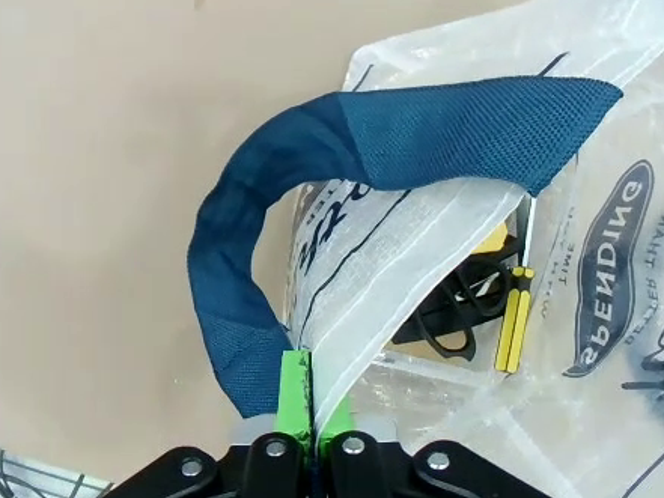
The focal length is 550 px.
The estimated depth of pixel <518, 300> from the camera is 42.4 centimetres.
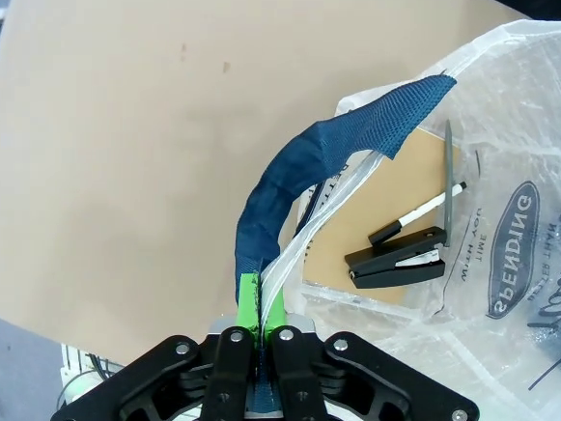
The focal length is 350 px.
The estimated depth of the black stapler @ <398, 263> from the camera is 39.7 centimetres.
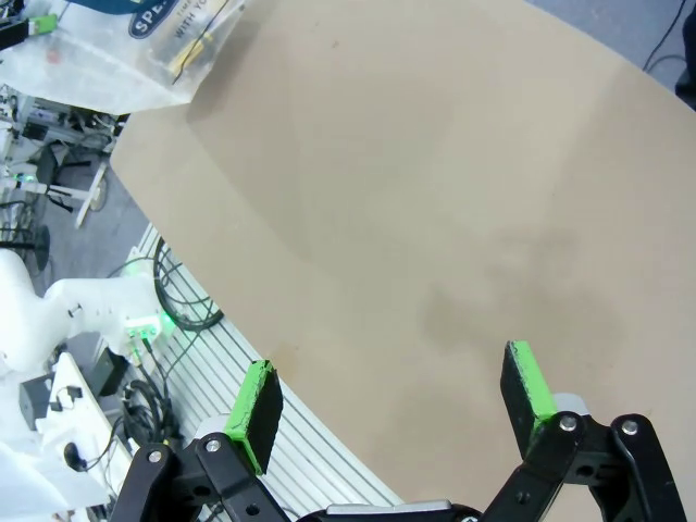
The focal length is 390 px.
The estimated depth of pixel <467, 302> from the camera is 42.8 centimetres.
